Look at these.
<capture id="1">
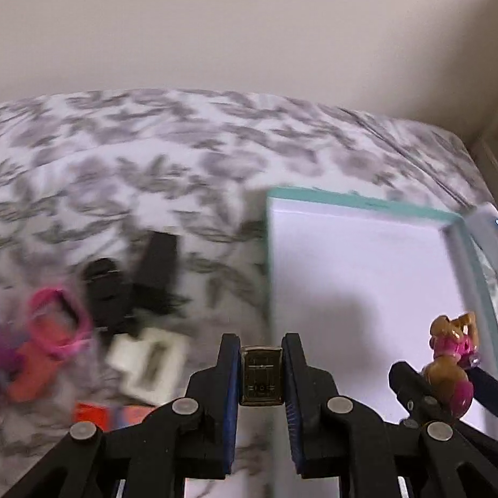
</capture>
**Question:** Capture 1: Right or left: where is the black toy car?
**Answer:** left

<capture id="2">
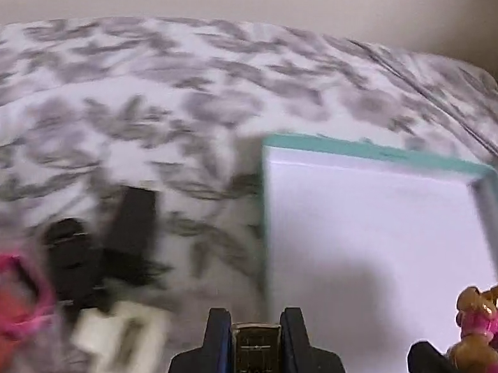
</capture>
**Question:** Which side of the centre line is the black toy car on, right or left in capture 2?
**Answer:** left

